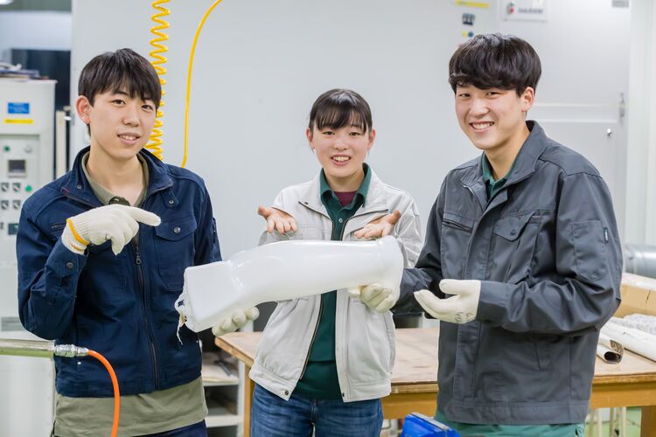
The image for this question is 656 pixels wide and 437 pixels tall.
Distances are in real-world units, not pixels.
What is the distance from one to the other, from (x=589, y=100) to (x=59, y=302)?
3410 mm

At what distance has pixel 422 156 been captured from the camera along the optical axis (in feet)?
12.0

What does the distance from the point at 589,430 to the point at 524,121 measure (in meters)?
2.26

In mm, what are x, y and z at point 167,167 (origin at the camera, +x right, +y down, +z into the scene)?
(-355, -113, 1668)

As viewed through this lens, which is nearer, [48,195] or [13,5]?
[48,195]

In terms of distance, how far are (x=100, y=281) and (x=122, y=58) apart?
47cm

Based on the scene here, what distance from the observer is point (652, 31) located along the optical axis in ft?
13.8

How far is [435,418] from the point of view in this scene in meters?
1.59

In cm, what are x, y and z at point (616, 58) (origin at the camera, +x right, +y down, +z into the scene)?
(158, -88, 414)

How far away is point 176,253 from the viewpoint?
5.22ft

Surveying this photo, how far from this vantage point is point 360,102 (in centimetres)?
192

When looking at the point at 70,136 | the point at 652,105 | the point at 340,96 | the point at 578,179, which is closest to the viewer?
the point at 578,179

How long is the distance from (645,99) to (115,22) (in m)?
2.90

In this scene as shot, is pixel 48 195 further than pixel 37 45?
No

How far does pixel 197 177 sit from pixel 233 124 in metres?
1.72

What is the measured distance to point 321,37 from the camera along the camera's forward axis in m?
3.48

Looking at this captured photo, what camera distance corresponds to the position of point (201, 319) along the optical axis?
1396 millimetres

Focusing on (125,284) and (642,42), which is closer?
(125,284)

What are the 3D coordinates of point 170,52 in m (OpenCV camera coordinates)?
(-0.69, -0.72, 3.28)

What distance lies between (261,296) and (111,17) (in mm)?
2154

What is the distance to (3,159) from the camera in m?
3.13

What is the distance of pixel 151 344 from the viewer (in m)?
1.54

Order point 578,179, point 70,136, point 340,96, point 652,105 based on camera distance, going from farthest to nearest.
point 652,105 > point 70,136 > point 340,96 > point 578,179
